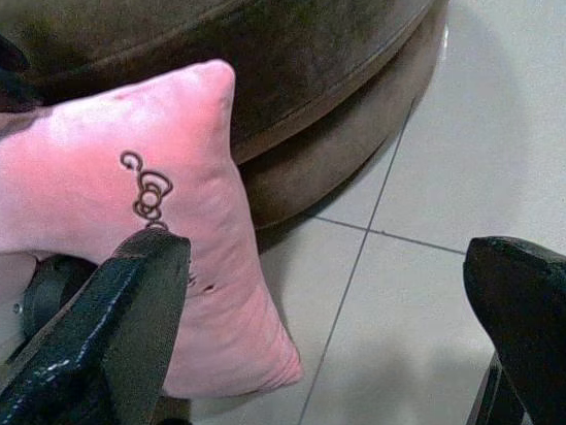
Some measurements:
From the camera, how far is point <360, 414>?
about 17.7 inches
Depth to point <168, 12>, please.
about 10.9 inches
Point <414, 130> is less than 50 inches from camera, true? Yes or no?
yes
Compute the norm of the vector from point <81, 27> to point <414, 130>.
about 18.7 inches
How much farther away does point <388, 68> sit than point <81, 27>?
about 7.2 inches
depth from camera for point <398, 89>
about 20.2 inches
